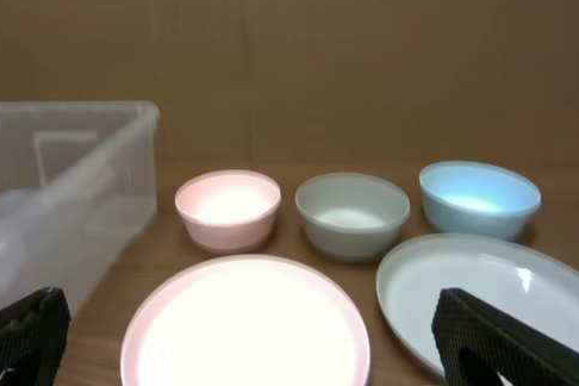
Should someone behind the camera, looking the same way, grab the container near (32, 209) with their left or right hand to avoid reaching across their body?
left

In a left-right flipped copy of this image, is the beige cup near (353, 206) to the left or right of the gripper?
left

